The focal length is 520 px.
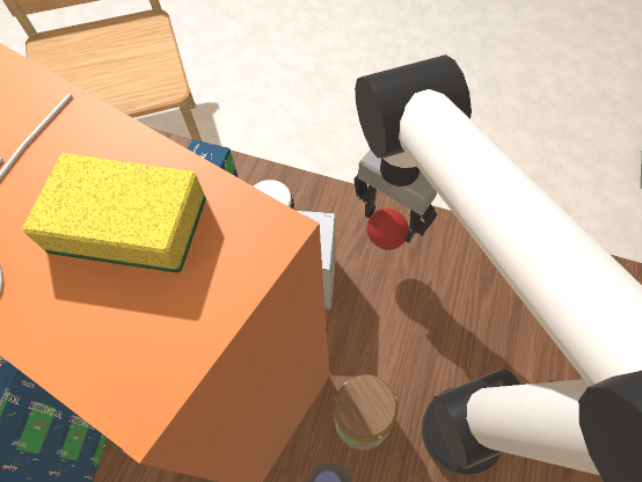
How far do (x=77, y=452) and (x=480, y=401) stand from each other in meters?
0.543

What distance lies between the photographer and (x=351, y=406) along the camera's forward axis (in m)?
0.714

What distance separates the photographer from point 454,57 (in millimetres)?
2212

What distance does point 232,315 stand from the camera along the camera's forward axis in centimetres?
36.6

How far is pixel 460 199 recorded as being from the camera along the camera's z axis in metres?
0.448

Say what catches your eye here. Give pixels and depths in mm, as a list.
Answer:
- jar (365,411): 710 mm

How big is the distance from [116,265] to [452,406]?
45.2 cm

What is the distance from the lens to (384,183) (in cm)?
71.0

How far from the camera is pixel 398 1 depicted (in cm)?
237.9

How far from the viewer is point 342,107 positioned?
2101 millimetres

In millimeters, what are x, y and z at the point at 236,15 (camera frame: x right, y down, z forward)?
(-376, -1023, 2355)

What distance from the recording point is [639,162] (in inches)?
76.42

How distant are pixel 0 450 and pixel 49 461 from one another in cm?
10.9

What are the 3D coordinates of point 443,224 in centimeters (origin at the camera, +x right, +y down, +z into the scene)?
(23.4, -3.2, 98.2)
